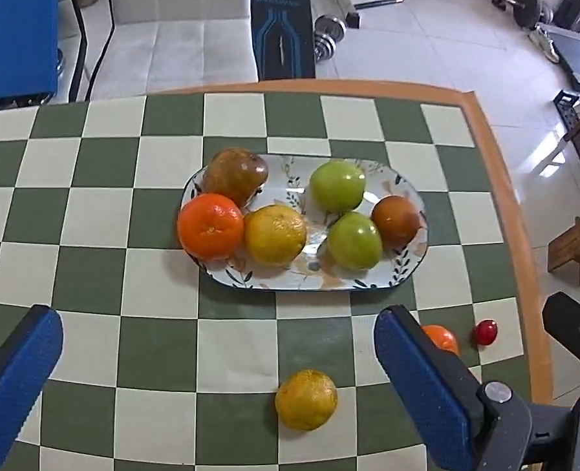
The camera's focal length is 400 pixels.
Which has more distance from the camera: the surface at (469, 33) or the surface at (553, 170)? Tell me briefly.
the surface at (469, 33)
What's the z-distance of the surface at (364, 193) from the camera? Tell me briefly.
Depth: 0.476 m.
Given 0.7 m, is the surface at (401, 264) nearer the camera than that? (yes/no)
yes
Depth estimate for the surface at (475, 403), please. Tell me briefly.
About 0.077 m.
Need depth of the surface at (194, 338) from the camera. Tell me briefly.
Approximately 0.387 m.
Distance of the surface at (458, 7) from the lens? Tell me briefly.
Somewhere near 2.065 m.
